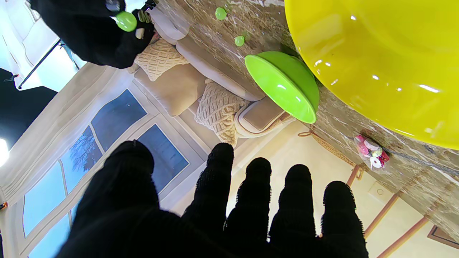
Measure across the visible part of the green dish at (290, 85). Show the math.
True size ≈ 11.0 cm
Edges: (258, 54), (317, 109)
Size in pixels = √((317 - 258)² + (109 - 54)²) = 81 px
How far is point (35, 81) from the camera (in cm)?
167.3
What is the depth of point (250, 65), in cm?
31.5
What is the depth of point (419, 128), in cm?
13.5
